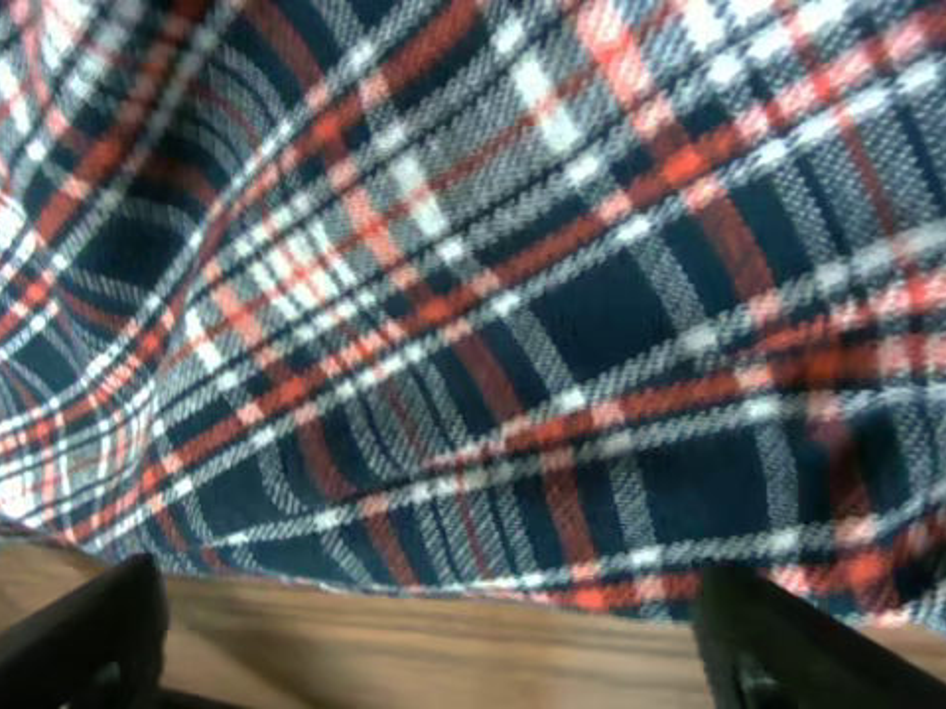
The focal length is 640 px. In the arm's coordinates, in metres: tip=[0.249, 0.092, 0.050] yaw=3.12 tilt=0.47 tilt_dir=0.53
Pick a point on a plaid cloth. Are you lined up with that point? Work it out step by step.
Plaid cloth: at (537, 302)
Spot straight below the gripper: (532, 407)
Error right in the image ≈ -0.002 m
Error up in the image ≈ 0.023 m
Image right, in the arm's axes = (cos(yaw), sin(yaw)) = (cos(3.12), sin(3.12)) = (-1.000, 0.022)
Image up, in the arm's axes = (-sin(yaw), cos(yaw)) = (-0.022, -1.000)
Move = error right * image right + error up * image up = -0.002 * (-1.000, 0.022) + 0.023 * (-0.022, -1.000) = (0.001, -0.023) m
Goal = tip + move = (0.249, 0.092) + (0.001, -0.023) = (0.250, 0.069) m
Distance to move = sqrt(0.001^2 + (-0.023)^2) = 0.023 m
Lined up (within 0.02 m)? 0.023 >= 0.02, so no
